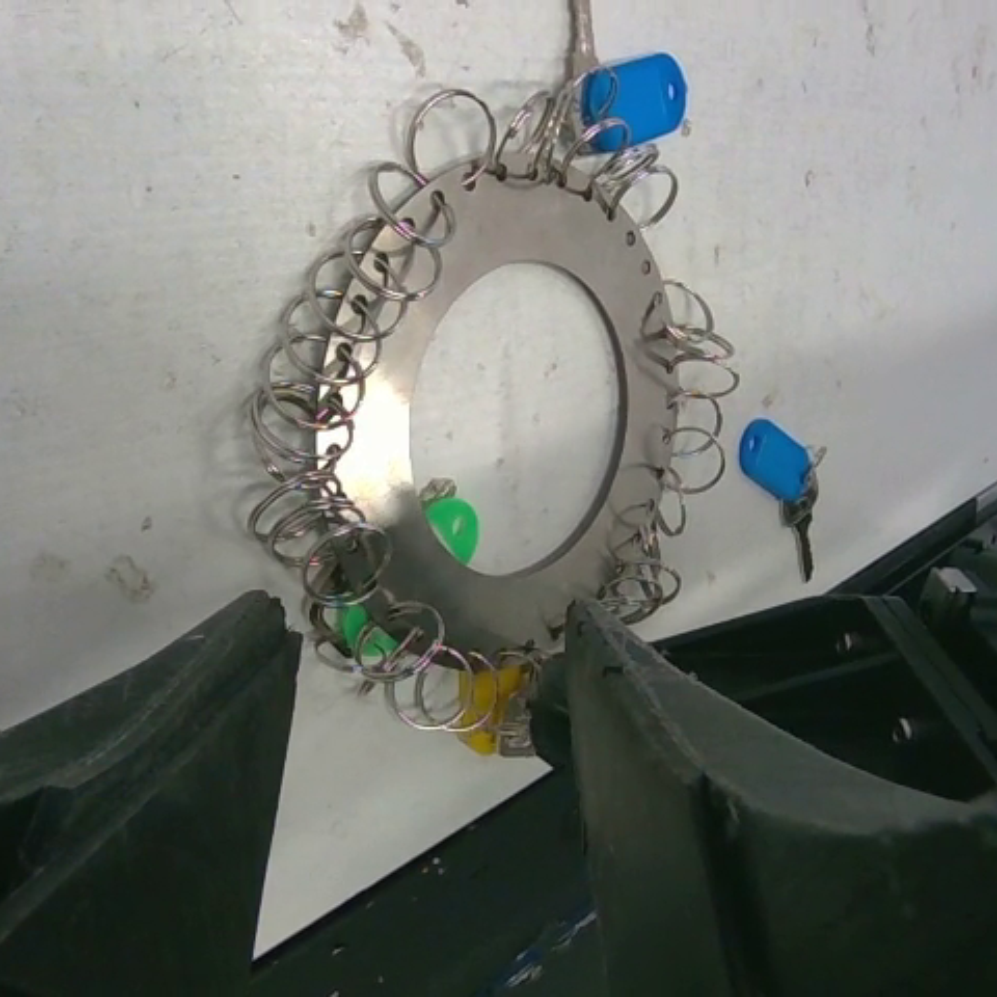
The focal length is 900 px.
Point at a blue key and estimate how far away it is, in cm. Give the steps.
Location: (632, 92)
Endpoints: (622, 60), (645, 142)
Size in the image = sqrt((645 - 622)**2 + (142 - 60)**2) = 85 px
Physical size ~ 2.3 cm
Distance = focal length * physical size / size in the image = 900 * 2.3 / 85 = 24.4 cm
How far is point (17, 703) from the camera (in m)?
0.175
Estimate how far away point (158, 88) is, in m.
0.170
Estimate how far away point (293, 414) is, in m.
0.203
